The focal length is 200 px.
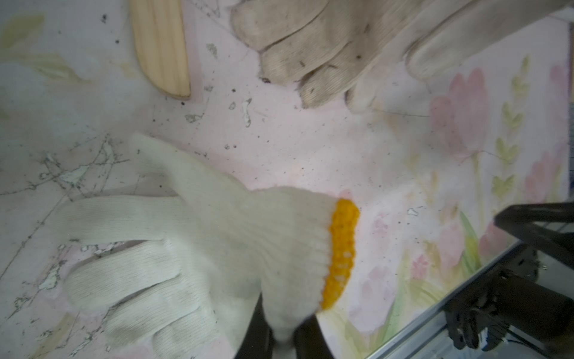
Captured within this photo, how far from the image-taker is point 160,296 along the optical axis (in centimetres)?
14.6

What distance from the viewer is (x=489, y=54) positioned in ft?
0.831

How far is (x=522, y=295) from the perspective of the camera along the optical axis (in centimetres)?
26.0

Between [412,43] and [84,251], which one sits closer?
[84,251]

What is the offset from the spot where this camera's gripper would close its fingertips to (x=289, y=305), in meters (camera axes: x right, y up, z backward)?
(0.002, 0.011, 0.030)

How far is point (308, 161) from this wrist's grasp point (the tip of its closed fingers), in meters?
0.115

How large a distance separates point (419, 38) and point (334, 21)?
0.071 m

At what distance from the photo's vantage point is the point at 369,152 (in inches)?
8.27

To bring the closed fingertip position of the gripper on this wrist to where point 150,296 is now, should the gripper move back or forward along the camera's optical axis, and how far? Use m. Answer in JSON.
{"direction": "forward", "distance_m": 0.049}

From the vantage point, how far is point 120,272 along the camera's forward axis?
14.0 centimetres

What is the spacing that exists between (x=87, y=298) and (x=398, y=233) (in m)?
0.287

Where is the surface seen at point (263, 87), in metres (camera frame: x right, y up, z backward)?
(-0.017, 0.068, -0.169)

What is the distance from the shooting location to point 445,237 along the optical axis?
263 millimetres

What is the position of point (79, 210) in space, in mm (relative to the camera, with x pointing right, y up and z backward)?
(-137, -23, -135)

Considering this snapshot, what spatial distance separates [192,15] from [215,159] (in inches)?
3.90

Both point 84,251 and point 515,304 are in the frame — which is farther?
point 515,304

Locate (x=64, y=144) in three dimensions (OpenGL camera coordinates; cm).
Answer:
(-14.3, 1.9, -13.2)

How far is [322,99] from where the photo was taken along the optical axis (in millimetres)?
172

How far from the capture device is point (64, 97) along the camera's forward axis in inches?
5.09

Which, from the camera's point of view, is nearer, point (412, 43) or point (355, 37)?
point (355, 37)

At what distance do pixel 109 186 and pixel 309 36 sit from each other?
0.596 ft

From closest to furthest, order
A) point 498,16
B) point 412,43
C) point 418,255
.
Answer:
point 498,16 → point 412,43 → point 418,255

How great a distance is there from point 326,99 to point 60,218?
0.207 m

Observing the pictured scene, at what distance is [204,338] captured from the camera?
0.164 m

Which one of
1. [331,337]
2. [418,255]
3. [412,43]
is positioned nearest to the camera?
[412,43]

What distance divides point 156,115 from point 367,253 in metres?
0.236

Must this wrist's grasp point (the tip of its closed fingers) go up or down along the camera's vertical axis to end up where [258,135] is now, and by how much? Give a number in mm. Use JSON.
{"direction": "up", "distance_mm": 81}
